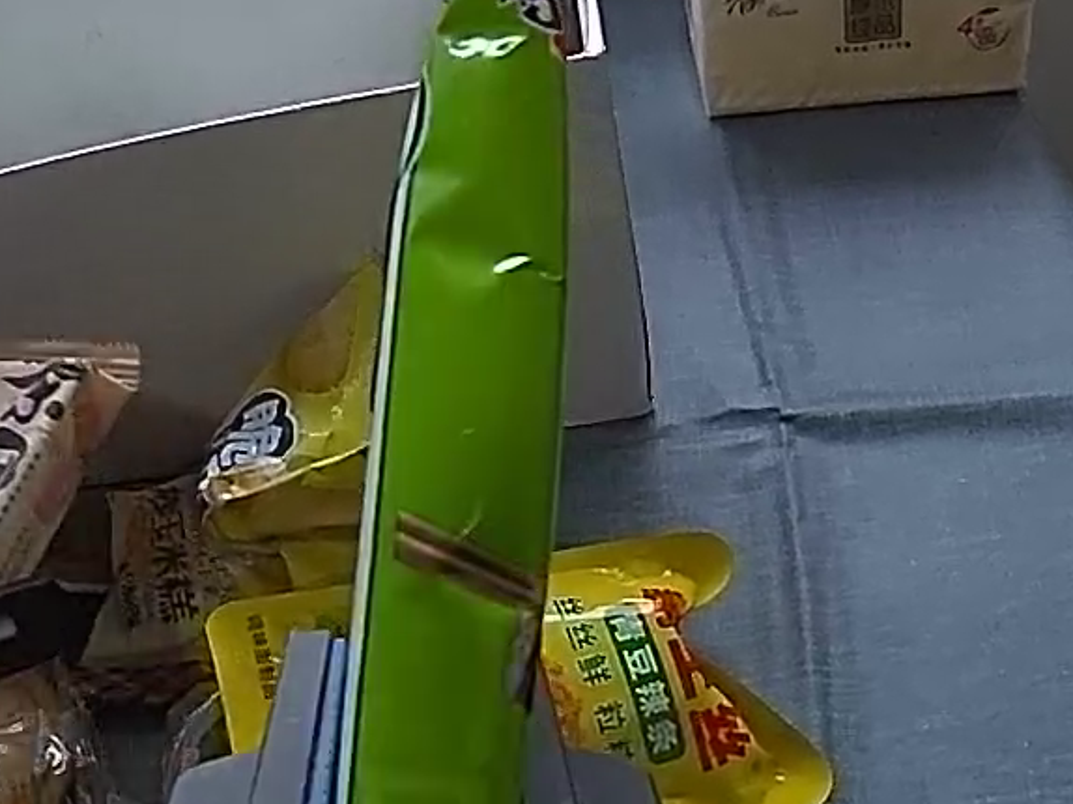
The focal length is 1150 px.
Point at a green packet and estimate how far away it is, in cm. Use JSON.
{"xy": [466, 440], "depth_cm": 8.8}
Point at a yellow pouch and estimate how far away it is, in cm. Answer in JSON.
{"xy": [630, 685], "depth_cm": 24.5}
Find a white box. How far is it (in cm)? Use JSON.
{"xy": [206, 180], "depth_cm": 28.0}
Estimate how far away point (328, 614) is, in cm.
26.2
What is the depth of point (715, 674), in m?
0.249
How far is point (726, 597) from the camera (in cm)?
28.3
